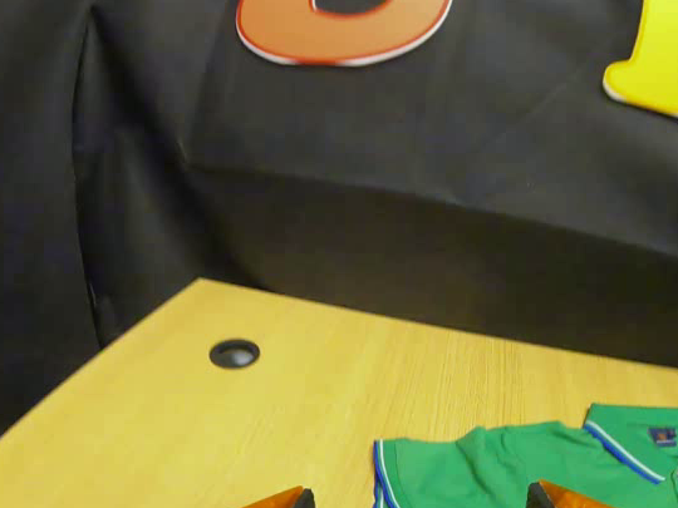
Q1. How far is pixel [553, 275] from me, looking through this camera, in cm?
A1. 36 centimeters

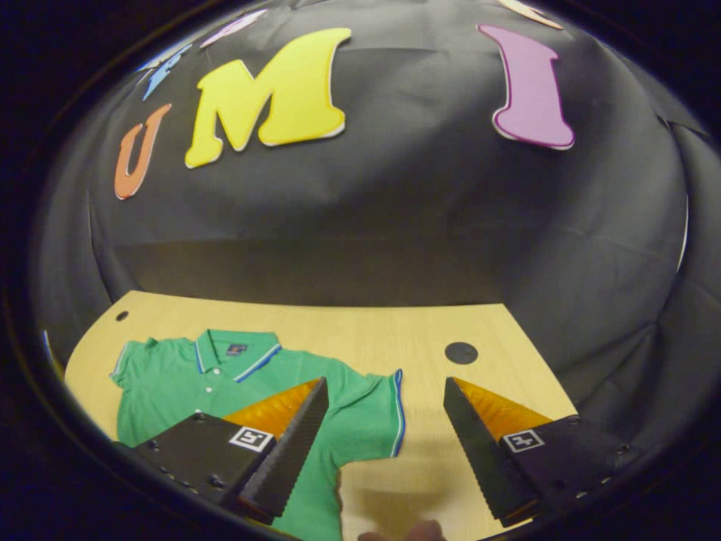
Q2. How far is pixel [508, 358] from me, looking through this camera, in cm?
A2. 31 centimeters

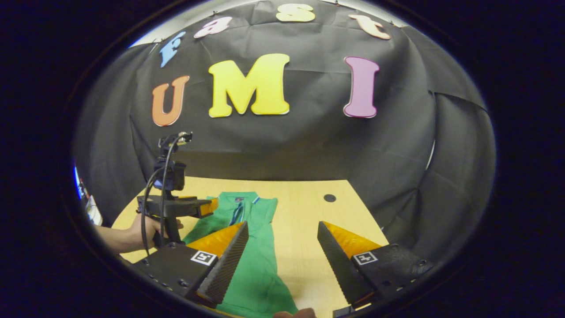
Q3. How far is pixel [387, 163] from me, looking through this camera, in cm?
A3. 54 centimeters

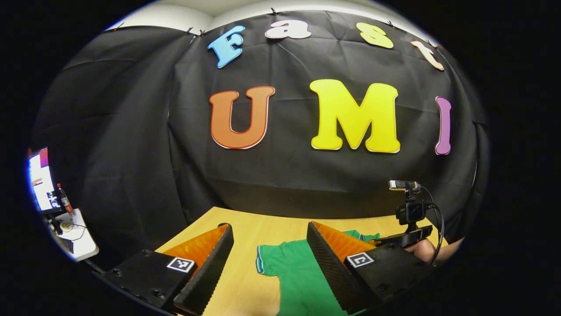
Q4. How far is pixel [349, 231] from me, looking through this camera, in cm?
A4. 39 centimeters

